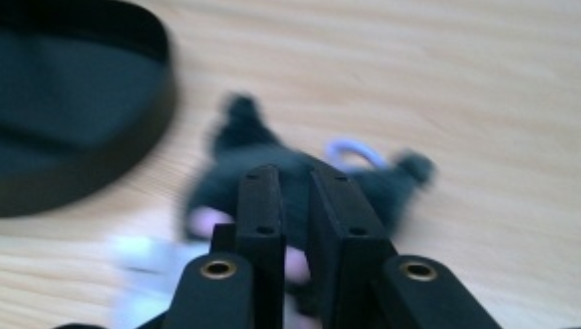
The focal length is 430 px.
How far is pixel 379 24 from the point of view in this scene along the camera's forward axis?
289mm

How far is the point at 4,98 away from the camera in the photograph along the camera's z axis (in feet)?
0.76

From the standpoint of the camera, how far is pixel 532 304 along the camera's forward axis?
0.542 feet

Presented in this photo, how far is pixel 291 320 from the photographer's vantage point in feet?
0.45

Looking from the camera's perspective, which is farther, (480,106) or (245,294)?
(480,106)

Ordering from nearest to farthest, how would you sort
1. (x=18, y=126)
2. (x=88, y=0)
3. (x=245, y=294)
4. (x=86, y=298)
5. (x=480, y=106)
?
(x=245, y=294) → (x=86, y=298) → (x=18, y=126) → (x=480, y=106) → (x=88, y=0)

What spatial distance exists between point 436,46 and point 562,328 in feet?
0.57

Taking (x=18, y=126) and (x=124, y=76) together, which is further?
(x=124, y=76)

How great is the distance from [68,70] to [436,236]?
0.22 m

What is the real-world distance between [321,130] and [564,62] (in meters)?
0.15

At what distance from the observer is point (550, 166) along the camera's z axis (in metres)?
0.21

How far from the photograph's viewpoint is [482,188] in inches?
7.94

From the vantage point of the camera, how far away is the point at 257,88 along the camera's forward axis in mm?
241

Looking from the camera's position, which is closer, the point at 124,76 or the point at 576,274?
the point at 576,274

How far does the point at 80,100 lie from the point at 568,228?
24.4 cm

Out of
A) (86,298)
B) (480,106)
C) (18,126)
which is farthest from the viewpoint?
(480,106)

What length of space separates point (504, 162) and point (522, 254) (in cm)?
5.0

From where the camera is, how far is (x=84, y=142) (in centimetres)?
21.0

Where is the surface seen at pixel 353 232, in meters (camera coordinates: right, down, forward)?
(0.011, 0.012, 0.078)

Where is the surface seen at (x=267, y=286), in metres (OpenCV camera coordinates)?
(-0.004, 0.021, 0.075)

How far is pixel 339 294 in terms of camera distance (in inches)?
3.04

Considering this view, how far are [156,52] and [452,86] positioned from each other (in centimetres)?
17.2

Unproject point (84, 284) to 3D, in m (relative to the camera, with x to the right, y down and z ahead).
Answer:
(-0.081, 0.047, 0.161)
